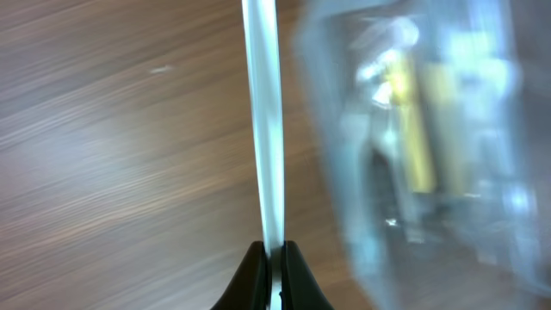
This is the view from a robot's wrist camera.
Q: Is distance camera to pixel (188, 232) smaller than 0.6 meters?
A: Yep.
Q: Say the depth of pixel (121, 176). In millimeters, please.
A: 270 millimeters.
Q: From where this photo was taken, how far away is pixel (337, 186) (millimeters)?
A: 306 millimeters.
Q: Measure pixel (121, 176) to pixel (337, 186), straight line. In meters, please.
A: 0.221 meters.
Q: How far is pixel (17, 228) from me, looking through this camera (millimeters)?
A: 261 millimeters.
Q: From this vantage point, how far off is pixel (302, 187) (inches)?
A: 11.8 inches.
